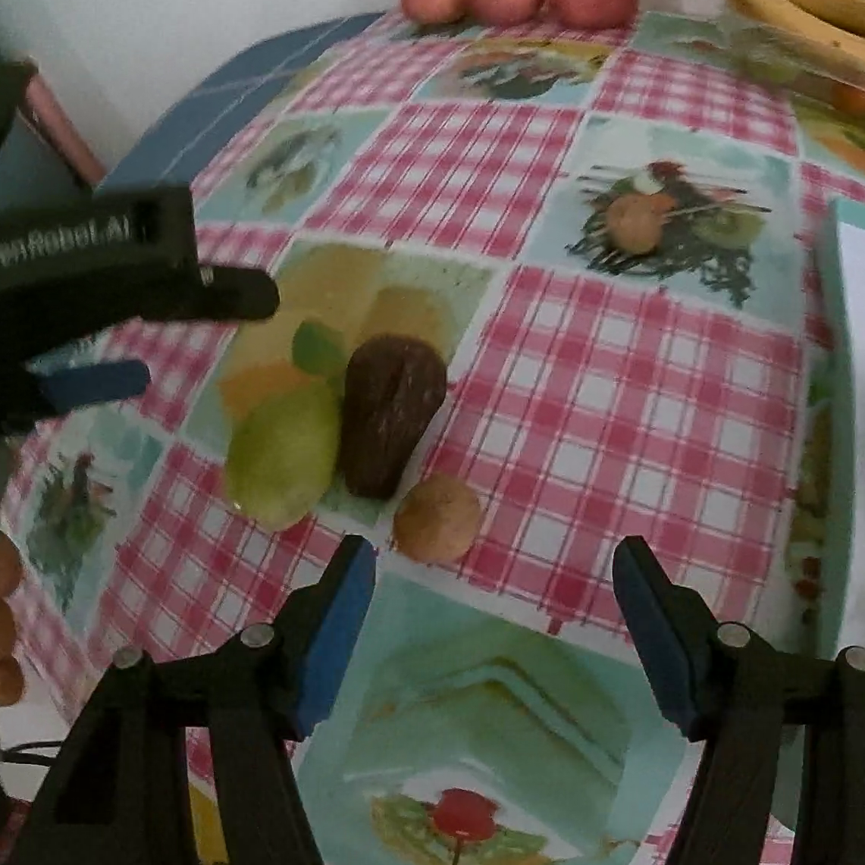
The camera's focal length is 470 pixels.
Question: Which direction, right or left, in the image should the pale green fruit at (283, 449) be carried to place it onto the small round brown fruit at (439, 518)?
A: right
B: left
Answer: A

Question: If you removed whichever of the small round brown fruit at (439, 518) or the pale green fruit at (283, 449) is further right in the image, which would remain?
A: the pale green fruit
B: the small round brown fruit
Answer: A

